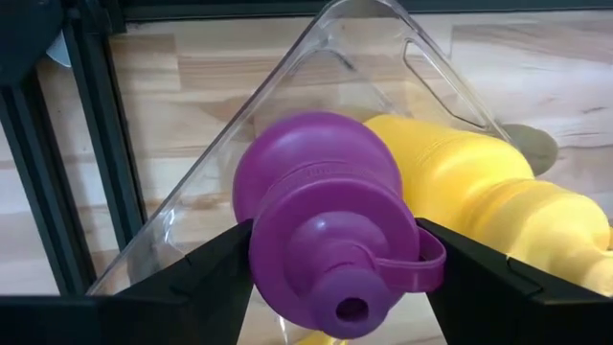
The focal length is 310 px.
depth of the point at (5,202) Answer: The camera is 10 in from the point at (5,202).
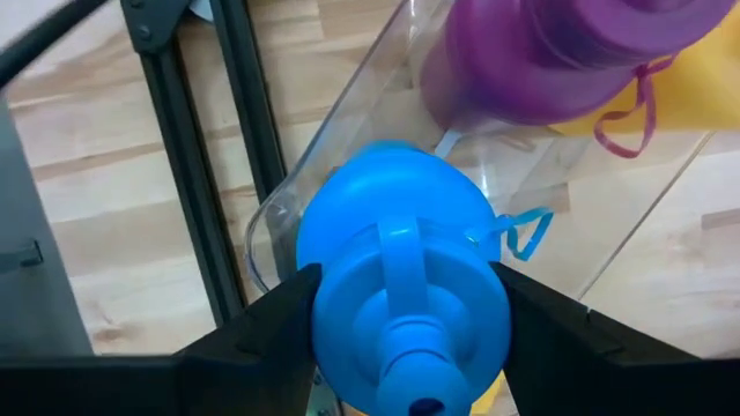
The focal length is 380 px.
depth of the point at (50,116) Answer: The camera is 11 in from the point at (50,116).
